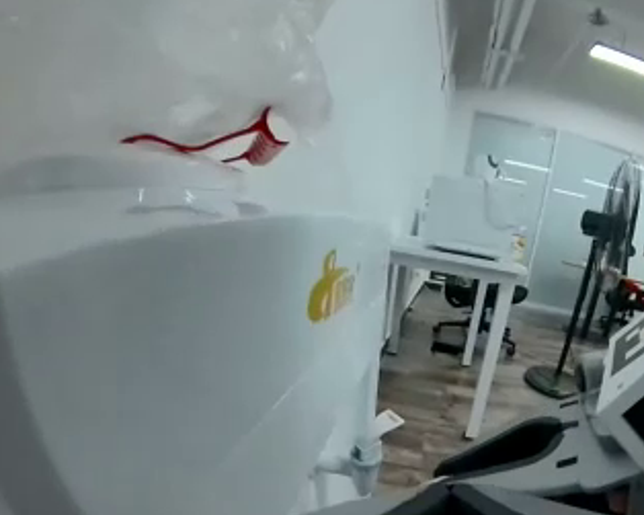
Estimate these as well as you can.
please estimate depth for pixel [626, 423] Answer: approximately 68 millimeters
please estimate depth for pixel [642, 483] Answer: approximately 60 millimeters
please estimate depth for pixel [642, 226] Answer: approximately 2405 millimeters
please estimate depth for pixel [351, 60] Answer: approximately 822 millimeters
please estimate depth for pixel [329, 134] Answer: approximately 799 millimeters
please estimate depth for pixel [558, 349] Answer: approximately 1940 millimeters
